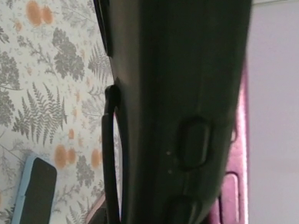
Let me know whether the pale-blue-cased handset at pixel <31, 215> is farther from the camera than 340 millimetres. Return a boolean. true
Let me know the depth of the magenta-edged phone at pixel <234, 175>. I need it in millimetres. From where the picture was taken, the magenta-edged phone at pixel <234, 175> is about 51 millimetres away.
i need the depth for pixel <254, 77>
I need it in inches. The distance from the camera to pixel <254, 77> is 33.0 inches.
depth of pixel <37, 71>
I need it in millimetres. Pixel <37, 71> is at a depth of 505 millimetres.
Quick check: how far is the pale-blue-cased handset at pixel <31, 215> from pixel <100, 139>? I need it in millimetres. Going straight from the pale-blue-cased handset at pixel <31, 215> to pixel <100, 139> covers 300 millimetres.
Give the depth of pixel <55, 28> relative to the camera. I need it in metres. Seen from the camera, pixel <55, 28> lies at a depth of 0.567 metres.
